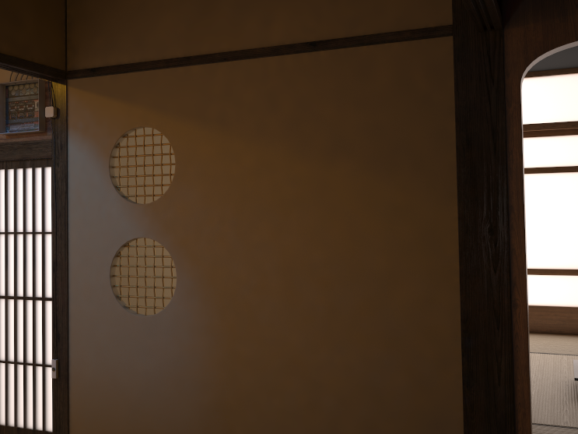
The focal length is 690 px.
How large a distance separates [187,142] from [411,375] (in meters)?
1.60

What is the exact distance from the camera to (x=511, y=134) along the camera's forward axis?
9.84ft

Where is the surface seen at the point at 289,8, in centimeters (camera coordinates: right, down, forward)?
(0, -102, 336)

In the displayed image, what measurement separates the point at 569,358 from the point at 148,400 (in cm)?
371

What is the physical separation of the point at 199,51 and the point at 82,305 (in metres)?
1.55

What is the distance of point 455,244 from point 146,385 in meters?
1.78

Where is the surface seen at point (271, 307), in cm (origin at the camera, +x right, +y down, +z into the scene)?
(-9, 44, 341)

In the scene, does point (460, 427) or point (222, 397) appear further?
point (222, 397)

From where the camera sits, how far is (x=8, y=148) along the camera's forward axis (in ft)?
13.1

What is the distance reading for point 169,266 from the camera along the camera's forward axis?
12.0 feet

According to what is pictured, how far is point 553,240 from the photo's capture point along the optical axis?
424 inches

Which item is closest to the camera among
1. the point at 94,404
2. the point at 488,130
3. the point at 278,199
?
the point at 488,130

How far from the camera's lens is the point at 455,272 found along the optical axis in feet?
10.2

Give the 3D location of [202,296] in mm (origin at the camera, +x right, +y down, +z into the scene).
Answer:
(-445, 407, 3553)

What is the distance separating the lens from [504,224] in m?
3.01

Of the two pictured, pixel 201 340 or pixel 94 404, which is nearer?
pixel 201 340

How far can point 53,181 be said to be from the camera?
3.89m

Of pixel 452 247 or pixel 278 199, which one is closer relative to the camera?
pixel 452 247

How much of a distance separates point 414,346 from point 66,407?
1998 mm

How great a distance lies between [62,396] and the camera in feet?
12.7

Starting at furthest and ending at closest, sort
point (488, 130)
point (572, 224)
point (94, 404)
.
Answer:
1. point (572, 224)
2. point (94, 404)
3. point (488, 130)

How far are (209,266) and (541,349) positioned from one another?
381cm

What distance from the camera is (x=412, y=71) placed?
10.3 feet
